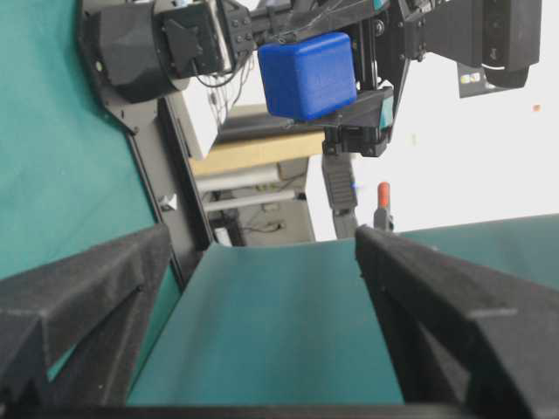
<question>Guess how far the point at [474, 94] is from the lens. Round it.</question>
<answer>219 cm.</answer>
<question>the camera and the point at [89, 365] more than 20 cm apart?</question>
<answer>No.</answer>
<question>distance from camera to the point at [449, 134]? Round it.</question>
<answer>226 cm.</answer>
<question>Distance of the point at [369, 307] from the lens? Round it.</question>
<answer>75 cm.</answer>
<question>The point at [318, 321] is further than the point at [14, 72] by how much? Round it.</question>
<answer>19 cm.</answer>
